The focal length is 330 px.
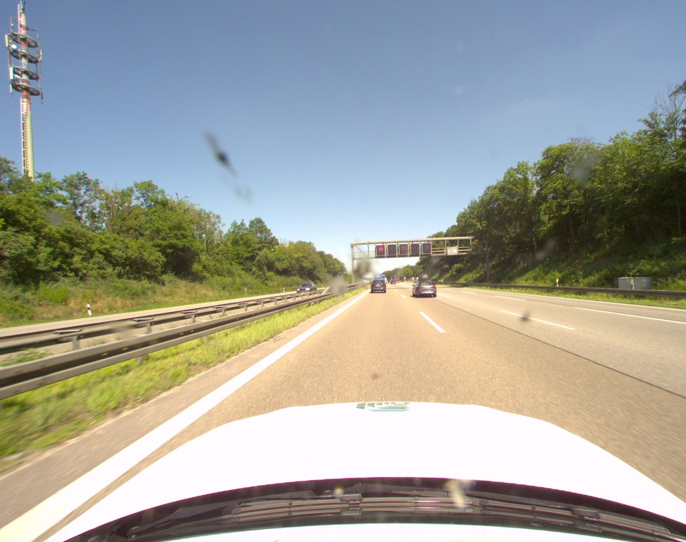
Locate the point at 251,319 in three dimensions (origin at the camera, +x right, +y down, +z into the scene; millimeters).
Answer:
(-2476, 1334, 9401)

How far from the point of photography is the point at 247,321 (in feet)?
30.1

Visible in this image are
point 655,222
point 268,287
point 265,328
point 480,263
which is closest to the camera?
point 265,328

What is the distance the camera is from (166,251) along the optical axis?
55000 mm

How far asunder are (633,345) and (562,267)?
3231 centimetres

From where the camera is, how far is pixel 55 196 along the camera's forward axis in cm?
4362

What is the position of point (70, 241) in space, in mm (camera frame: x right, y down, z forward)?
(-27040, -2890, 36359)

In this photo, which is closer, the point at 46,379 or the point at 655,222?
the point at 46,379

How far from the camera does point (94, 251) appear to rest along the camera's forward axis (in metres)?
38.8

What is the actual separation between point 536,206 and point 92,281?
54829 millimetres

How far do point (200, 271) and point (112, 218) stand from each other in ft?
47.2

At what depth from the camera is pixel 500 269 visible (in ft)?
167

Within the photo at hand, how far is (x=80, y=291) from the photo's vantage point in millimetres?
31391

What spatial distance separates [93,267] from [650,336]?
147 feet

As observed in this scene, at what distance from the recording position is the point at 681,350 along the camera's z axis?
570cm

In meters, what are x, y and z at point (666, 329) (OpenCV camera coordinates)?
(8.64, 1.54, 7.80)

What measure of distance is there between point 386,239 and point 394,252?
268 cm

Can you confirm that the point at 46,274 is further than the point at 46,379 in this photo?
Yes

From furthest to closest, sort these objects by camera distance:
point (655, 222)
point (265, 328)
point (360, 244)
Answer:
point (360, 244) → point (655, 222) → point (265, 328)

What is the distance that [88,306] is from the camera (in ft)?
102

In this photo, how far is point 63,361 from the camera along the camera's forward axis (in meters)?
4.16

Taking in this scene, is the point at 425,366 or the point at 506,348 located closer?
the point at 425,366

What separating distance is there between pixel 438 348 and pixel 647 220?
3054cm
